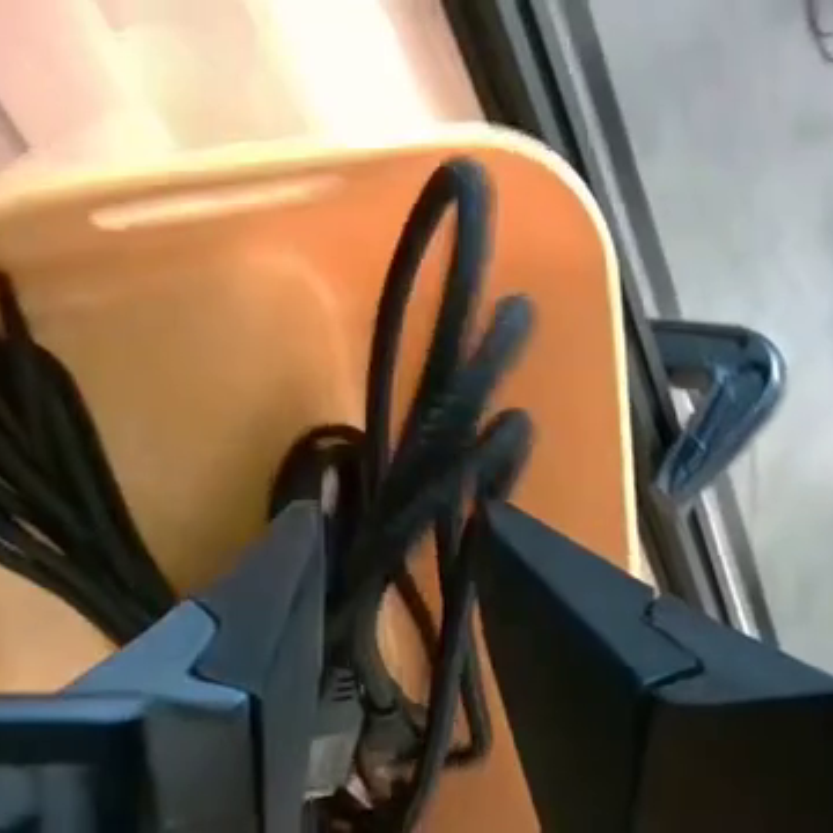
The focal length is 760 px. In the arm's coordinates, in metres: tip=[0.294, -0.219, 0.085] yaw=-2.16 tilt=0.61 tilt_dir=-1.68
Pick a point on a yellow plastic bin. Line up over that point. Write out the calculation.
Yellow plastic bin: pixel (195, 267)
Going straight down, the gripper lands at: (187, 458)
Error right in the picture ≈ 0.001 m
Error up in the picture ≈ 0.047 m
Picture right, in the arm's axes = (cos(yaw), sin(yaw)) = (cos(-2.16), sin(-2.16)) = (-0.556, -0.831)
Picture up, in the arm's axes = (-sin(yaw), cos(yaw)) = (0.831, -0.556)
Move = error right × picture right + error up × picture up = 0.001 × (-0.556, -0.831) + 0.047 × (0.831, -0.556) = (0.039, -0.027) m
Goal = tip + move = (0.294, -0.219) + (0.039, -0.027) = (0.333, -0.246) m
Distance to move = √(0.039² + (-0.027)²) = 0.047 m
Lined up before the move (within 0.02 m)? 0.047 ≥ 0.02, so no
